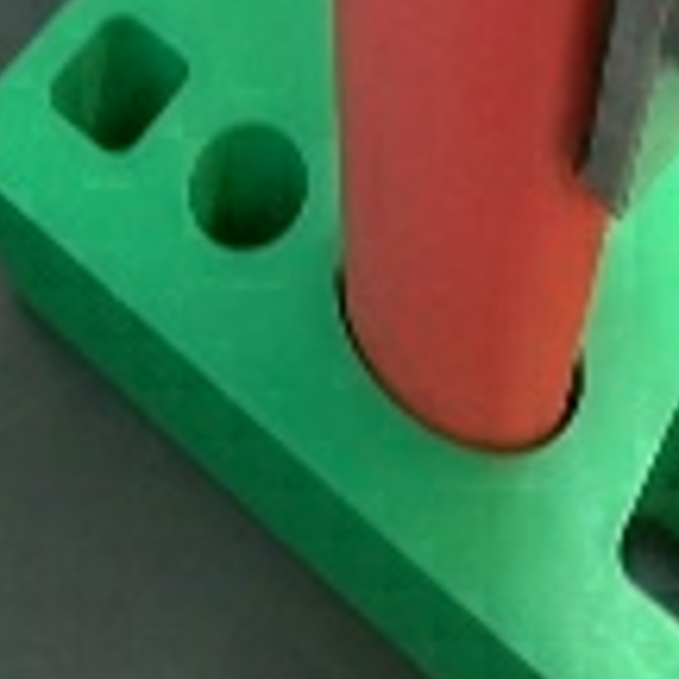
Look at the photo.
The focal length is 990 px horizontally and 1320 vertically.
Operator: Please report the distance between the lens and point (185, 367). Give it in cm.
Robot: Roughly 21.0 centimeters from the viewpoint.
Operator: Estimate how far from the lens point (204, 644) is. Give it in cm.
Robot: The depth is 23.4 centimeters.
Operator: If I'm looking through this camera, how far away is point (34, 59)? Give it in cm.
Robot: Looks like 23.8 centimeters.
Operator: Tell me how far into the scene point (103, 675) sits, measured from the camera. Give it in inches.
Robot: The depth is 9.2 inches.
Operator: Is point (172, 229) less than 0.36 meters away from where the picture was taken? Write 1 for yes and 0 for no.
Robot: 1
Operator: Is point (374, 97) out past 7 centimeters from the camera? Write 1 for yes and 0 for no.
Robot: 1
